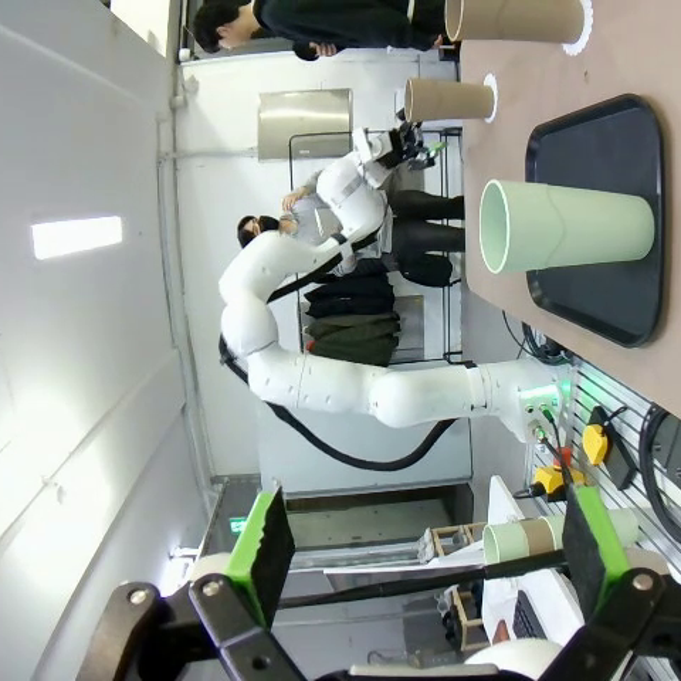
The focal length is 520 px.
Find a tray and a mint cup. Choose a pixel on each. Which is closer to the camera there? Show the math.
Tray: pixel (605, 148), depth ≈ 52.4 cm
Mint cup: pixel (535, 226), depth ≈ 42.6 cm
Compare the depths: 42.6 < 52.4
Closer: mint cup
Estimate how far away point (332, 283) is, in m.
4.15
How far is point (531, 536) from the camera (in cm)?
73.7
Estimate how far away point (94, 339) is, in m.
2.92
